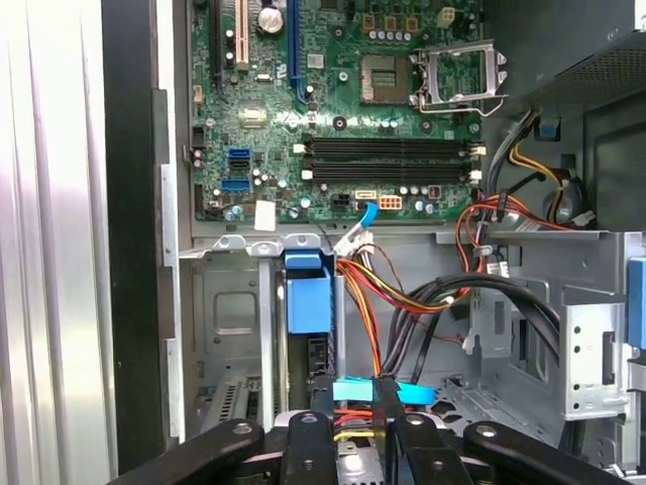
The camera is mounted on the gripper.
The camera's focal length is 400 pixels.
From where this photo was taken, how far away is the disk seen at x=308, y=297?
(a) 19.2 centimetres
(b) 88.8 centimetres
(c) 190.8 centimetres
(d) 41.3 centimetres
a
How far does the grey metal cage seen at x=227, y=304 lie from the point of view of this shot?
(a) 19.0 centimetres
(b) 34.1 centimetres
b
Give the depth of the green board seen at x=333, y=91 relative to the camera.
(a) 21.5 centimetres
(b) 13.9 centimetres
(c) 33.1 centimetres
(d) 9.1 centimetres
c
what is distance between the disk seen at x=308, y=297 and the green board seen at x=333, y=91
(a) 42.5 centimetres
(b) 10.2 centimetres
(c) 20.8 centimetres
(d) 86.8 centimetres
c
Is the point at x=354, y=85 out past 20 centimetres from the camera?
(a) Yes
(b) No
a
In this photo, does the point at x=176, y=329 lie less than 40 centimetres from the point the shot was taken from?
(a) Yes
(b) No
a
